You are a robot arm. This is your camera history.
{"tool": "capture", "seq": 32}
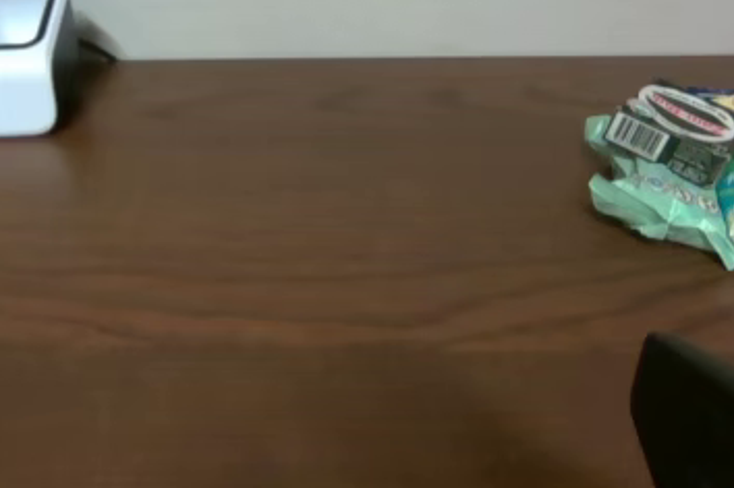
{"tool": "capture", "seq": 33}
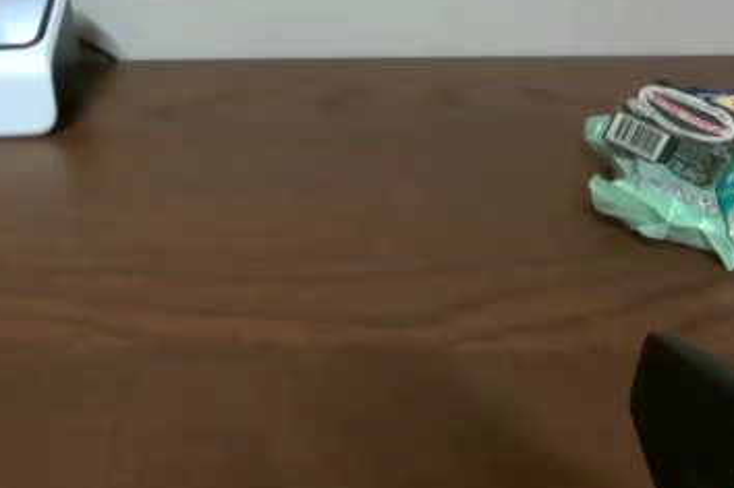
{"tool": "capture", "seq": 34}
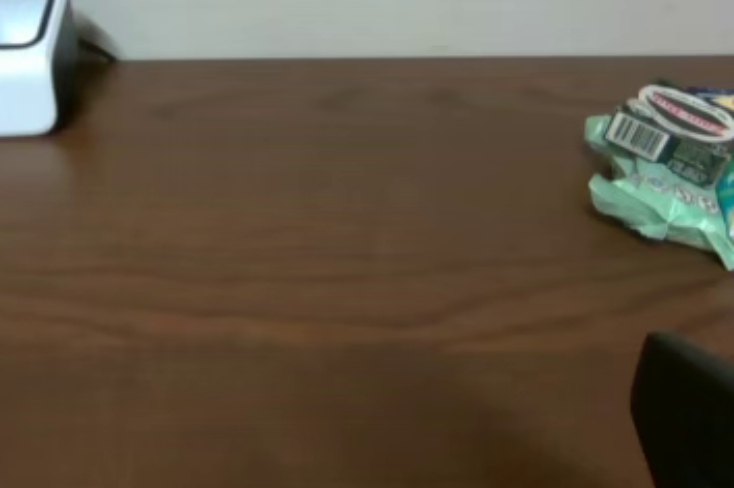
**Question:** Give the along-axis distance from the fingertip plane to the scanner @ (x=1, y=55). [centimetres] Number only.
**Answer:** 39.4

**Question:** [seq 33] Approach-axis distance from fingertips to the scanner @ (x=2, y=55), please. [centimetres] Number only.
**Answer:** 39.4

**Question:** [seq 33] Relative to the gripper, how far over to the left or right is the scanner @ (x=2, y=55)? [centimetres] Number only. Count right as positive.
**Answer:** -19.8

